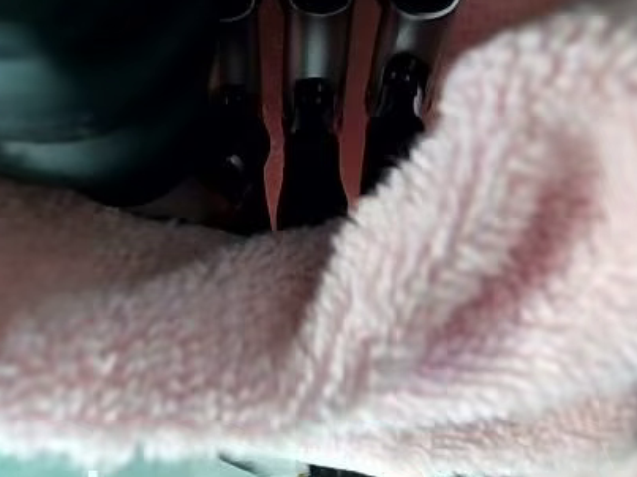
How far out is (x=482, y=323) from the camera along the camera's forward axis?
0.300 ft

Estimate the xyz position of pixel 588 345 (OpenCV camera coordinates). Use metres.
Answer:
(0.045, 0.018, 0.090)

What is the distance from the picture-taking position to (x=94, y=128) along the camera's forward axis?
3.15 inches

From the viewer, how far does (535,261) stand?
0.090 m

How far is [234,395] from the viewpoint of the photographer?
3.36 inches

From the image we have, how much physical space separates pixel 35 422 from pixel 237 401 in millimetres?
33

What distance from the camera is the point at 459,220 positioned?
0.087 m

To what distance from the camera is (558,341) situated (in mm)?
91

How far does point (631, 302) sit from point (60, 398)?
0.311 ft

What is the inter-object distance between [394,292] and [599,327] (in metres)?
0.034

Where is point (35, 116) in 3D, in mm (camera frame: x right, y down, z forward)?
(-44, -19, 74)

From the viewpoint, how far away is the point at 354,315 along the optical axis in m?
0.089

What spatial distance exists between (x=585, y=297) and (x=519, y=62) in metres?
0.041

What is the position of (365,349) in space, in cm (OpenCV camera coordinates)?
(0.8, 1.9, 8.9)

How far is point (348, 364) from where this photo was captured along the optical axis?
0.290 feet

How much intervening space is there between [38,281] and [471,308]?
0.248 feet

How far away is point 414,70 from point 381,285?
0.042 meters

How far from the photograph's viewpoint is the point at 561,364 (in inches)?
3.62
